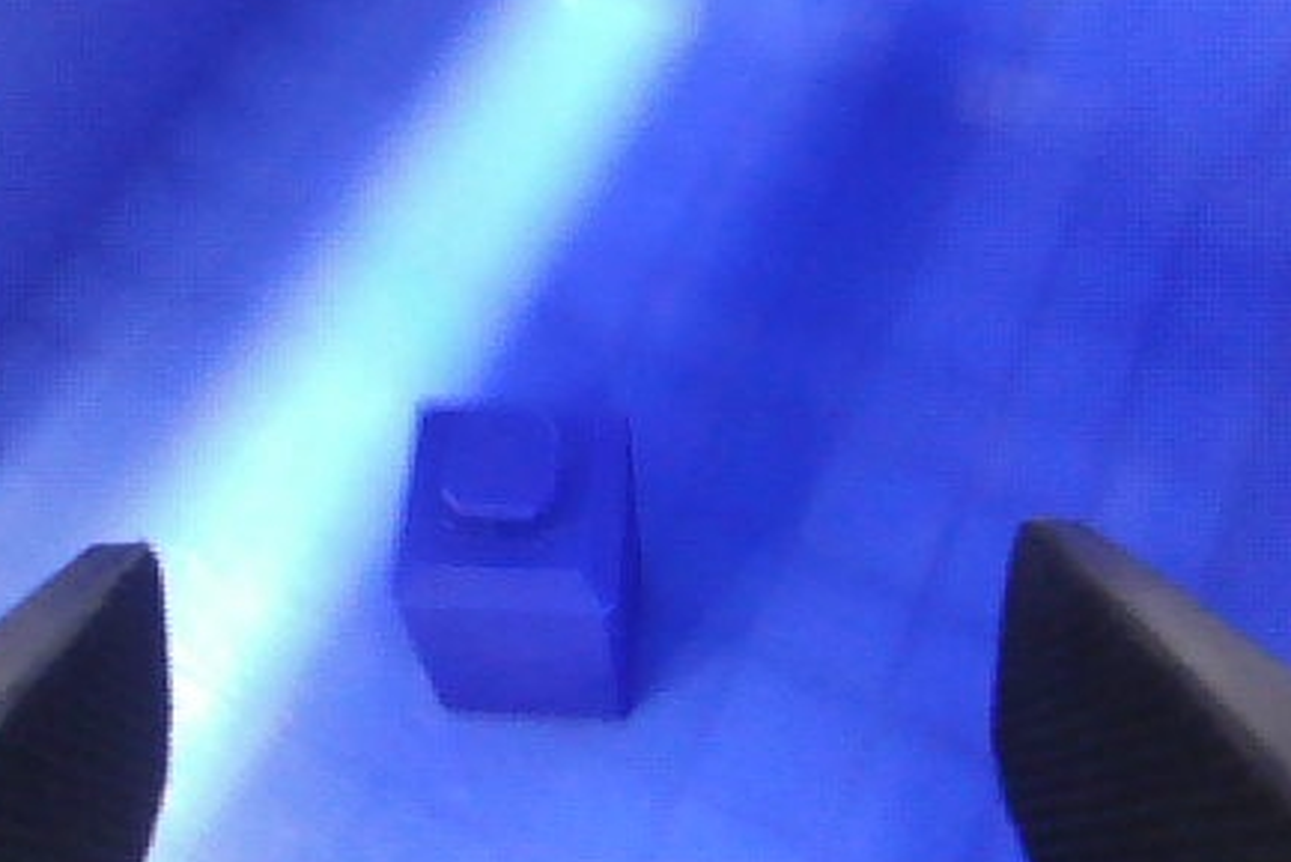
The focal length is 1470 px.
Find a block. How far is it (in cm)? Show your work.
Pixel: (514, 568)
Edge pixels: (398, 560), (636, 560)
Size in pixels = 636 - 398 = 238 px
Physical size ~ 5.0 cm
Distance = focal length * physical size / size in pixels = 1470 * 5.0 / 238 = 30.9 cm
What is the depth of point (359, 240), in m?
0.447
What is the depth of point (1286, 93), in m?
0.381
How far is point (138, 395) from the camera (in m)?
0.416
